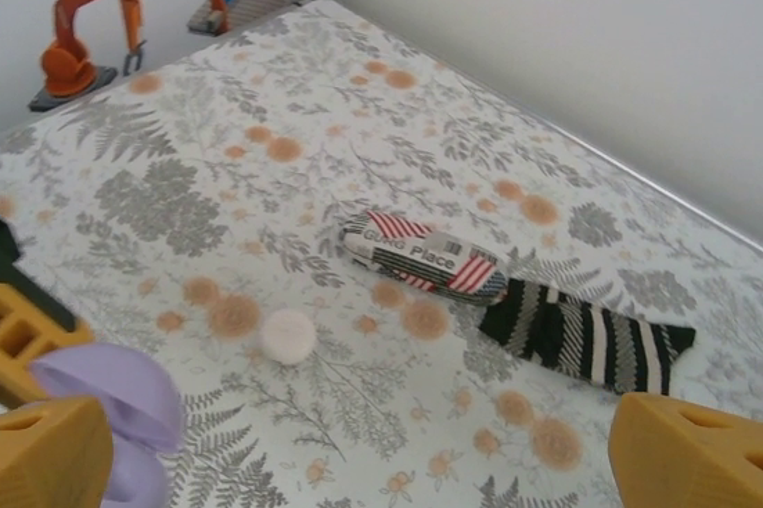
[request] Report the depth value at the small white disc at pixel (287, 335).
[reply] 462 millimeters.
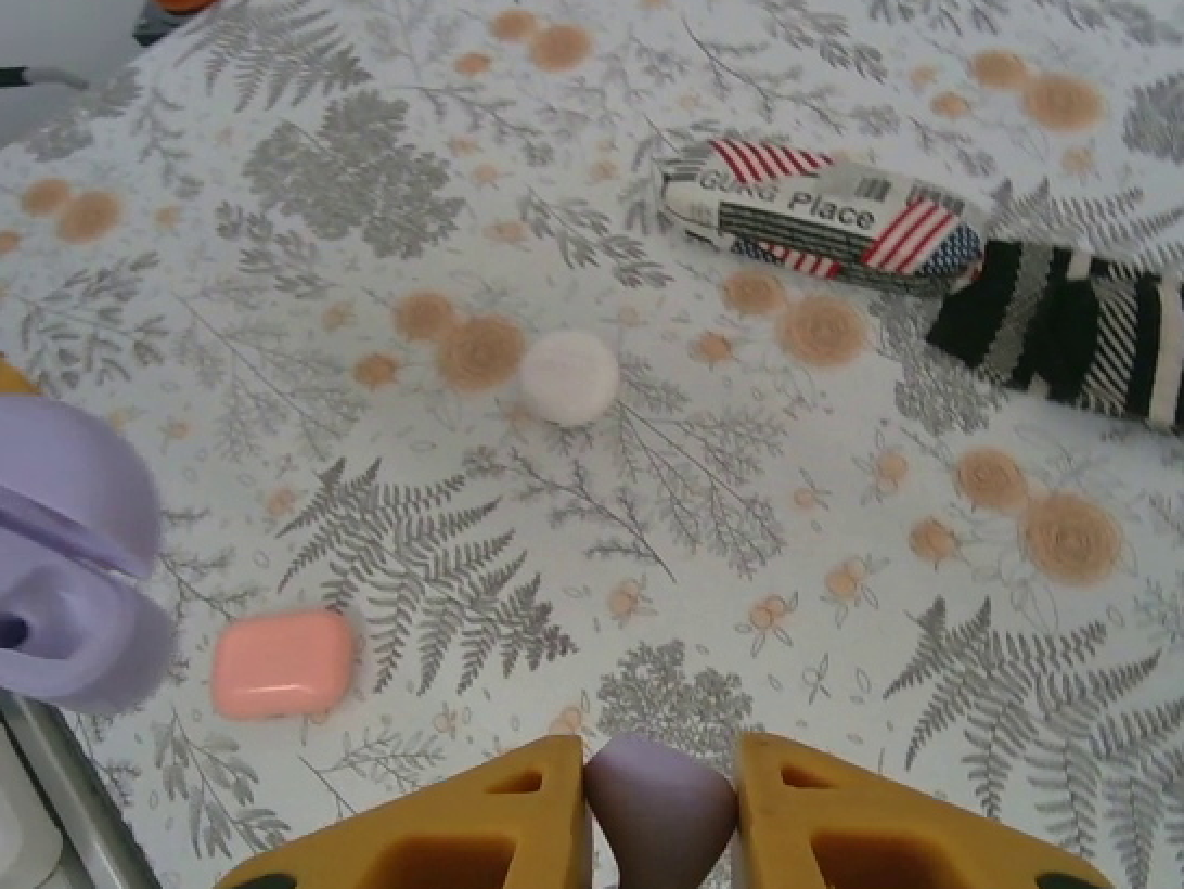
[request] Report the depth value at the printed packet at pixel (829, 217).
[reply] 406 millimeters.
